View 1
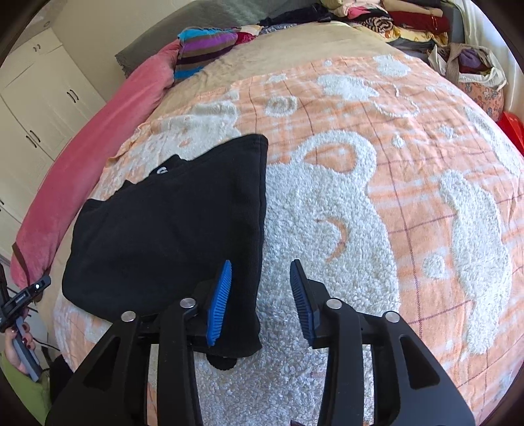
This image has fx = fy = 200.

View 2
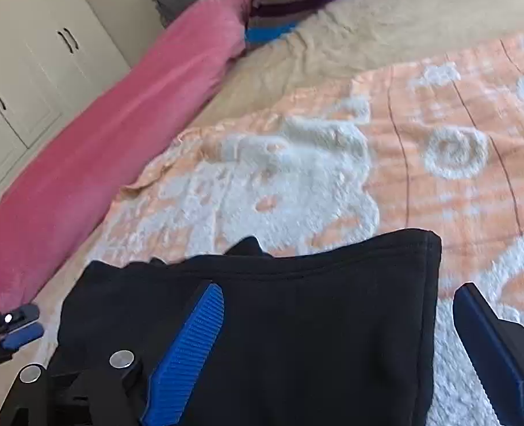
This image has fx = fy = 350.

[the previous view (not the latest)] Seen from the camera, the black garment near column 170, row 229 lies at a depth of 7 inches.
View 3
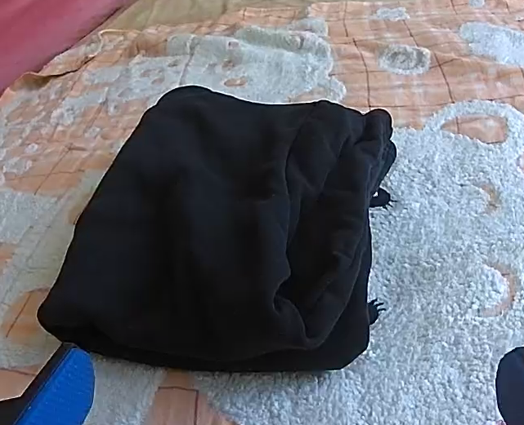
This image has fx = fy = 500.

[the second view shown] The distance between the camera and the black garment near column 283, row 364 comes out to 8 inches.
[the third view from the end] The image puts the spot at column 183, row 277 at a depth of 6 inches.
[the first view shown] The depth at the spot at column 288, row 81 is 14 inches.
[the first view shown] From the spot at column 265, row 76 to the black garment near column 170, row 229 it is 18 inches.
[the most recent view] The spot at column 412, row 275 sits 12 inches from the camera.
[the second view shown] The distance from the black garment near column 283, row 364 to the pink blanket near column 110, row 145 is 25 inches.
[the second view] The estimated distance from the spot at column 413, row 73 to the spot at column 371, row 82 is 2 inches.
